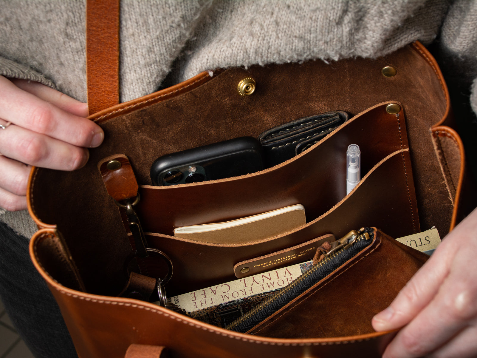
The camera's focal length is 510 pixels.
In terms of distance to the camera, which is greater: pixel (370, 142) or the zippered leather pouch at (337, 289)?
pixel (370, 142)
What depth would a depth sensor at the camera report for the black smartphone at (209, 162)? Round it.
34 cm
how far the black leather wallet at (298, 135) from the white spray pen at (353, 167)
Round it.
5 cm
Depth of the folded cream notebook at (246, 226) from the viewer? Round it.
36 cm
